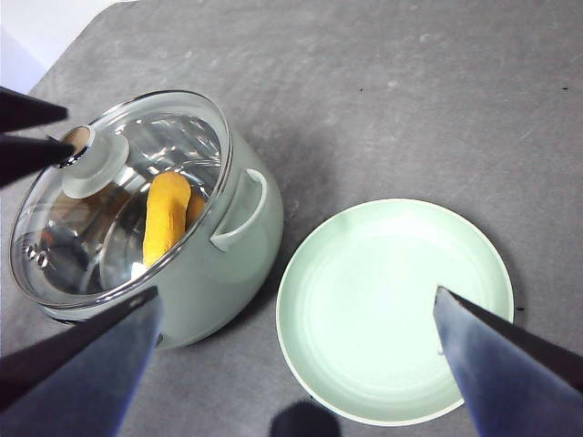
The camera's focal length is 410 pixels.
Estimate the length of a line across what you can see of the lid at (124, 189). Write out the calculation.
True size ~ 23.8 cm
Edge pixels: (47, 306), (190, 92)
Apparent size = sqrt((190 - 47)**2 + (306 - 92)**2) = 257 px
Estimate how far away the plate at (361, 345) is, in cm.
35.2
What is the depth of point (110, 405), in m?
0.101
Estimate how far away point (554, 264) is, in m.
0.343
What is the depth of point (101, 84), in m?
0.829
